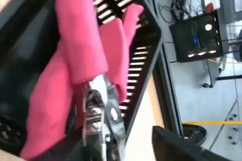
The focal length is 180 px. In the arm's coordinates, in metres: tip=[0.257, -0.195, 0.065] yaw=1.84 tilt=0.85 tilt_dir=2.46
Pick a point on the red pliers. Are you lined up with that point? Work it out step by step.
Red pliers: pixel (84, 73)
Spot straight below the gripper: (119, 132)
Offset right in the picture ≈ -0.028 m
Offset up in the picture ≈ 0.031 m
Picture right, in the arm's axes = (cos(yaw), sin(yaw)) = (cos(1.84), sin(1.84)) = (-0.266, 0.964)
Picture up, in the arm's axes = (-sin(yaw), cos(yaw)) = (-0.964, -0.266)
Move = offset right · picture right + offset up · picture up = -0.028 · (-0.266, 0.964) + 0.031 · (-0.964, -0.266) = (-0.022, -0.035) m
Goal = tip + move = (0.257, -0.195) + (-0.022, -0.035) = (0.235, -0.230) m
Distance to move = √((-0.022)² + (-0.035)²) = 0.041 m
Lined up (within 0.02 m)? 0.041 ≥ 0.02, so no
